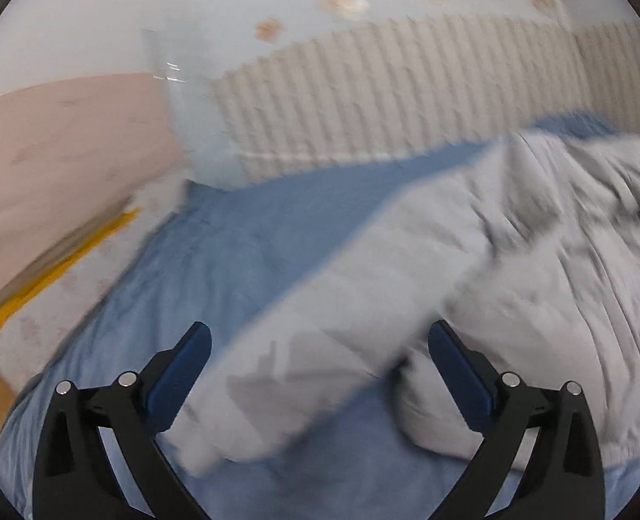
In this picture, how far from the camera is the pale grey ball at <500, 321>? not visible
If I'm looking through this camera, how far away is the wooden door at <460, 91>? no wooden door in view
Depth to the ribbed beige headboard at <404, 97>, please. 0.847 m
